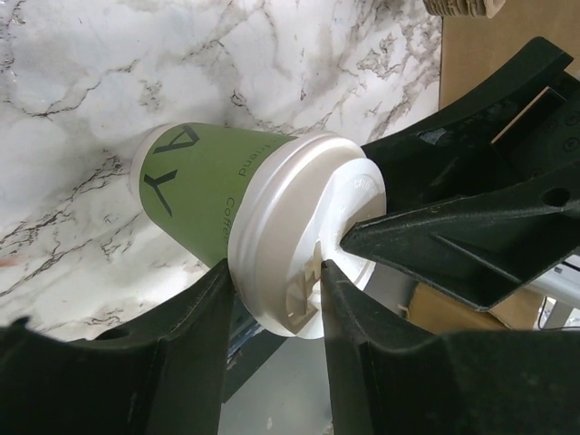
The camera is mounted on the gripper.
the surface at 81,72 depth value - 15.8cm
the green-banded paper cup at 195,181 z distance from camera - 15.7cm
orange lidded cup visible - no
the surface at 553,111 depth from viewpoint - 17.5cm
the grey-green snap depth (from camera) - grey-green snap not visible
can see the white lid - yes
